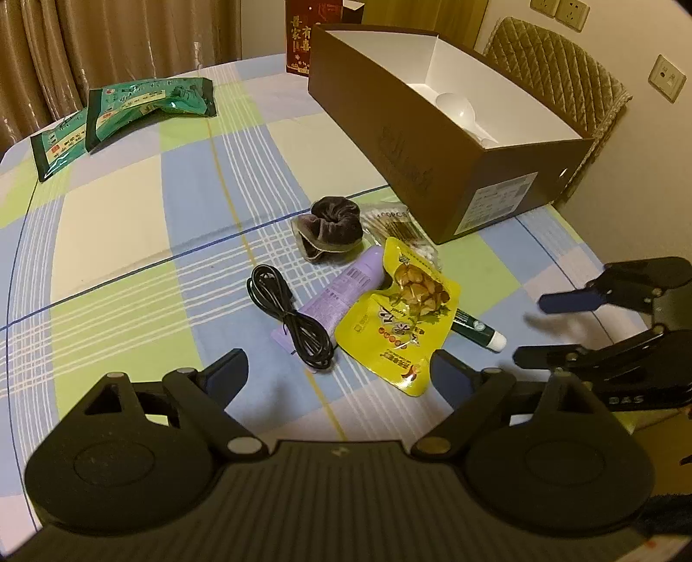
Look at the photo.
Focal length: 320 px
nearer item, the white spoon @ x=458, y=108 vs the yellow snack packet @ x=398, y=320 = yellow snack packet
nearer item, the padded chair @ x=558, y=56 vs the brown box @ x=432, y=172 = brown box
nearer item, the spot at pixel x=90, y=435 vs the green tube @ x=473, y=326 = spot at pixel x=90, y=435
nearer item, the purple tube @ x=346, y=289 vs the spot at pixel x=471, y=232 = purple tube @ x=346, y=289
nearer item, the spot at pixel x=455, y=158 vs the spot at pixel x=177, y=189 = spot at pixel x=455, y=158
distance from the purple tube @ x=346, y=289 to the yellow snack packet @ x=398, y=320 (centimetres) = 4.5
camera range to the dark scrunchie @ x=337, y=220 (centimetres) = 27.6
